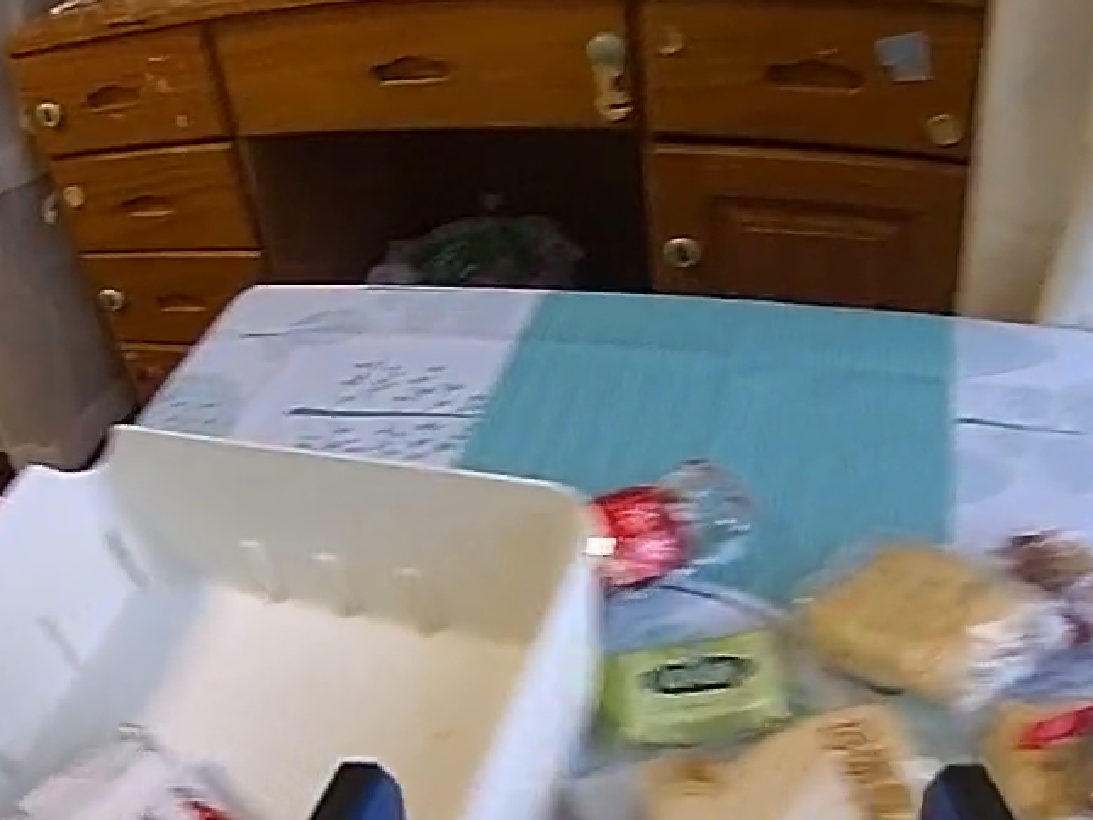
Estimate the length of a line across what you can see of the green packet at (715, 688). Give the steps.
Physical span ≈ 6.6 cm
Opposite edges: (603, 707), (784, 677)
Span in the image = sqrt((784 - 603)^2 + (707 - 677)^2) = 183 px
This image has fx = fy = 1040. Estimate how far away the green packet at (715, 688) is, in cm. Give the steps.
Depth = focal length * physical span / span in the image = 1040 * 6.6 / 183 = 37.5 cm
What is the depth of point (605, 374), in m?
0.528
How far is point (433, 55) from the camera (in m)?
0.965
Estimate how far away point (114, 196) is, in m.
1.166
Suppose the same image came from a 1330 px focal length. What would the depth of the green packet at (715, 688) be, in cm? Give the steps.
Depth = focal length * physical span / span in the image = 1330 * 6.6 / 183 = 48.0 cm
